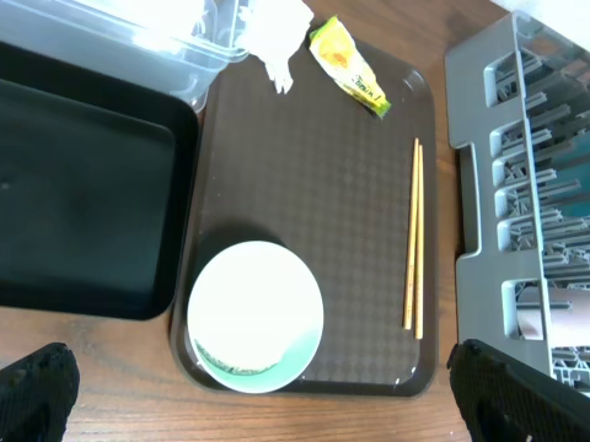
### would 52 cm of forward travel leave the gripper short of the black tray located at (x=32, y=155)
No.

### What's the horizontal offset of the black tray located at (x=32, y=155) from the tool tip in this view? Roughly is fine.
For the black tray located at (x=32, y=155): 7 in to the left.

